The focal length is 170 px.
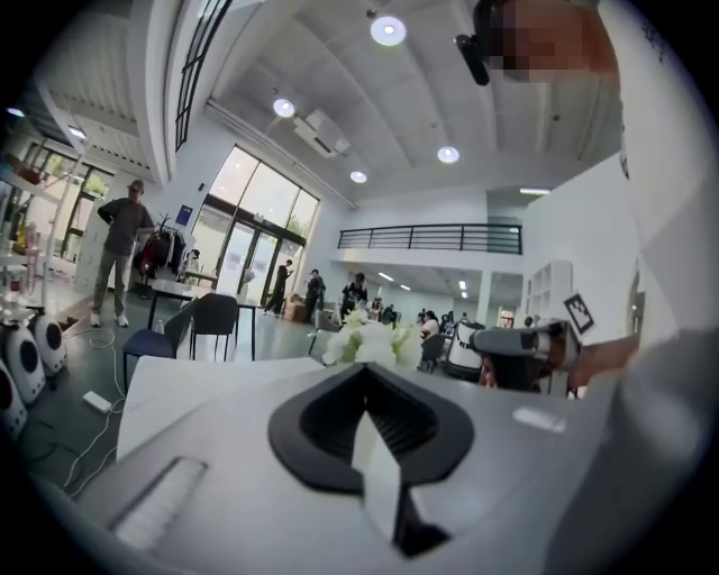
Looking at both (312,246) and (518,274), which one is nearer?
(518,274)

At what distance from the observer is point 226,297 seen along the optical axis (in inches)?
52.04

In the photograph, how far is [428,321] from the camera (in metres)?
3.338

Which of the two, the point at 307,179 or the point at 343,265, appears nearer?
the point at 307,179

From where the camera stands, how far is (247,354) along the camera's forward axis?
2024mm

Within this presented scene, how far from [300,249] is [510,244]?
629.6 cm

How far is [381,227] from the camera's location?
5.600 metres

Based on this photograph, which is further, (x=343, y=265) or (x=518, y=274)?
(x=343, y=265)

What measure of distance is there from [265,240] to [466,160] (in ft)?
22.258

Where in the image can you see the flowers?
(362,341)

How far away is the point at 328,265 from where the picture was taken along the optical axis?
633.5cm

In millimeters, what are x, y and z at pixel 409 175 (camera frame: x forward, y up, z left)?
(5324, 3795, -1715)

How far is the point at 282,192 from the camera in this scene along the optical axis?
4.781 m

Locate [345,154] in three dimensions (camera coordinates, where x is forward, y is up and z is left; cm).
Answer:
(498.8, 439.3, 53.9)

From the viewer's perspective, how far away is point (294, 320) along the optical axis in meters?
4.753

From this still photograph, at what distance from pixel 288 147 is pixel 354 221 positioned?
350.6cm

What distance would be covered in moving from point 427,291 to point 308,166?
6.759m

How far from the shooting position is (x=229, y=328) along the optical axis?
55.74 inches
